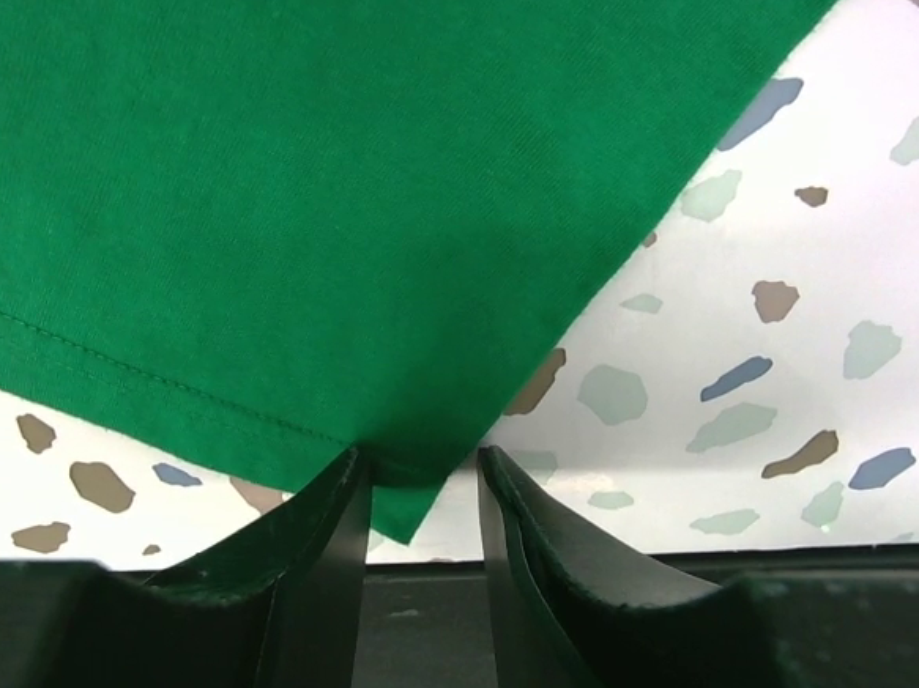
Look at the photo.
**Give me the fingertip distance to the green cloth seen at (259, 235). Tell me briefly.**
Roughly 0.064 m.

